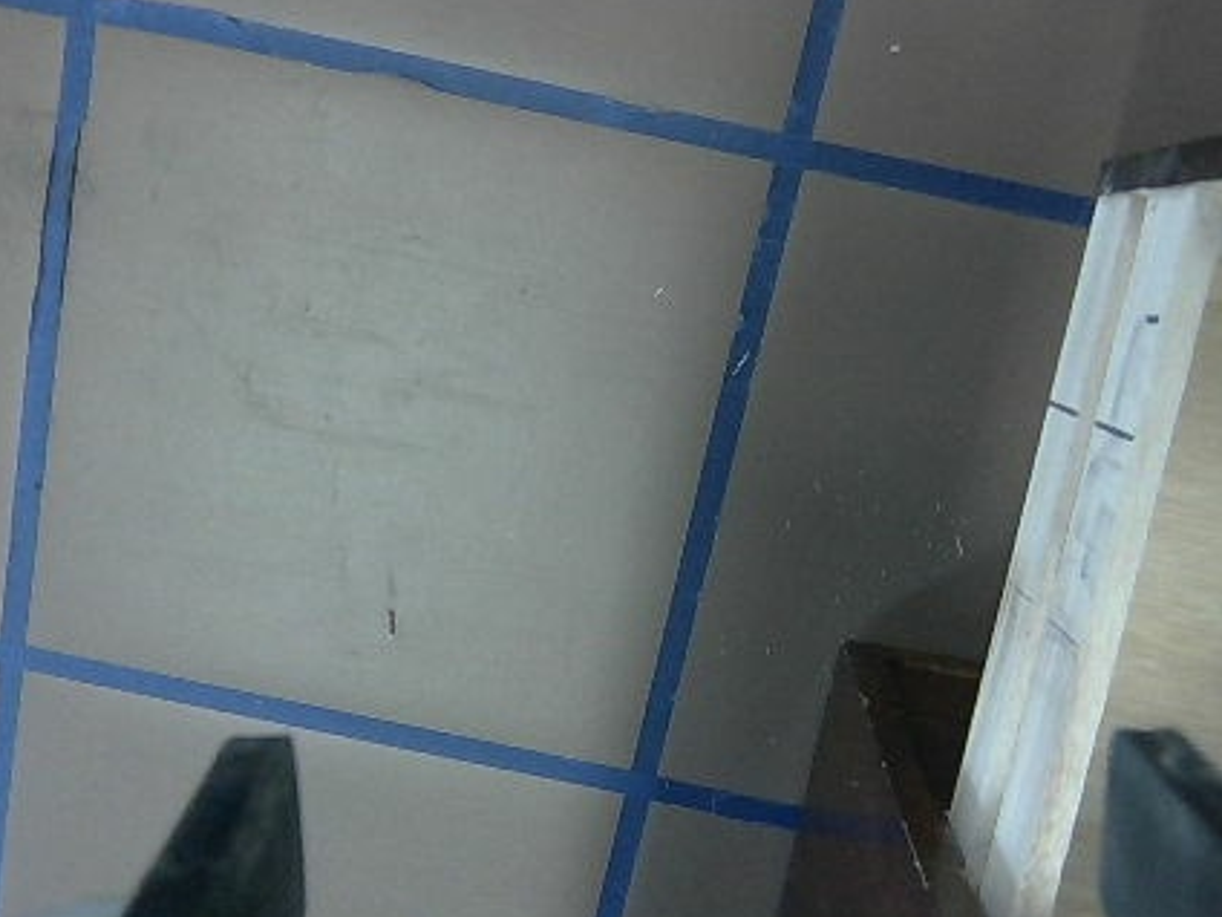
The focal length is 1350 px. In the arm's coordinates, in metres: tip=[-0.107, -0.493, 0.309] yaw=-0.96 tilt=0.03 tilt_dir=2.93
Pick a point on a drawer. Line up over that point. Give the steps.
Drawer: pixel (1217, 601)
Where the gripper would land: (680, 331)
Error right in the image ≈ 0.129 m
Error up in the image ≈ -0.048 m
Image right, in the arm's axes = (cos(yaw), sin(yaw)) = (cos(-0.96), sin(-0.96)) = (0.574, -0.819)
Image up, in the arm's axes = (-sin(yaw), cos(yaw)) = (0.819, 0.574)
Move = error right · image right + error up · image up = 0.129 · (0.574, -0.819) + (-0.048) · (0.819, 0.574) = (0.035, -0.133) m
Target = tip + move = (-0.107, -0.493) + (0.035, -0.133) = (-0.072, -0.626) m
Length of the move = √(0.035² + (-0.133)²) = 0.138 m
Lined up before the move (within 0.02 m)? 0.138 ≥ 0.02, so no
